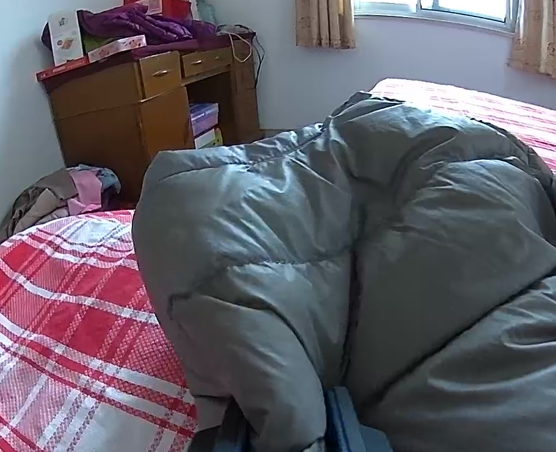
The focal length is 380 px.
- I'd like the distance from the camera to the point at x=89, y=147. Tell me briefly.
- The camera depth at the point at x=89, y=147 is 1.50 m.
- Estimate the real-world distance between the point at x=8, y=150 and the point at x=11, y=157. Answer in a sentence.
- The point at x=8, y=150 and the point at x=11, y=157 are 0.04 m apart.
- Checking: how far is the point at x=434, y=4 from the point at x=240, y=368? Answer in a sentence.
- The estimated distance from the point at x=240, y=368 to the point at x=434, y=4 is 2.35 m.
- From the camera, how far is the point at x=11, y=157? Answer in a sentence.
- Relative to the camera, the point at x=11, y=157 sits at a depth of 1.30 m.
- Verify: the point at x=8, y=150 has smaller depth from the camera than the point at x=441, y=263.
- No.
- Is the point at x=240, y=368 further away from the camera than the point at x=312, y=166?
- No.
- How far away from the viewer does the point at x=434, y=4 sit? Answer in a sentence.
- The camera sees the point at x=434, y=4 at a depth of 1.78 m.
